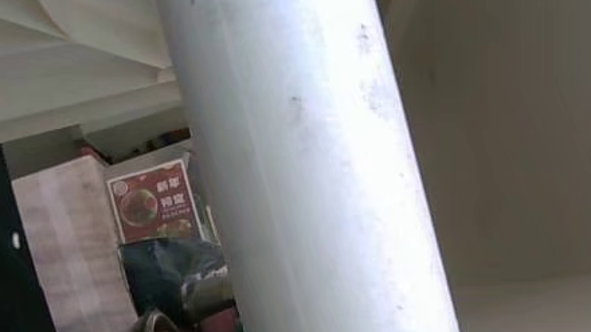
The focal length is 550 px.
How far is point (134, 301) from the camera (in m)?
1.096
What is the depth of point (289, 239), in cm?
6.8
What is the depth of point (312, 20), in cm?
6.6
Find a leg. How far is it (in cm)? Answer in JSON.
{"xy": [301, 184], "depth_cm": 6.7}
